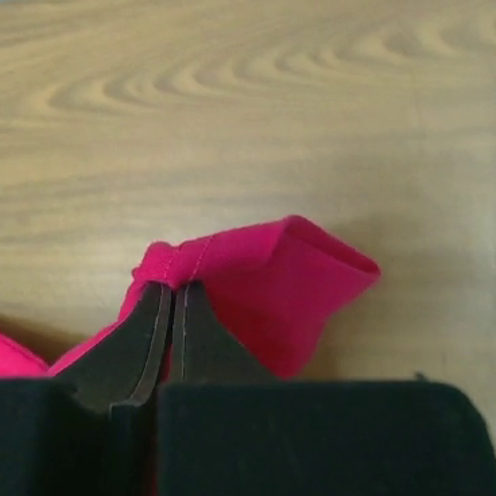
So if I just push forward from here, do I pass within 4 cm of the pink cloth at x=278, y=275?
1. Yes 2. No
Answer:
1
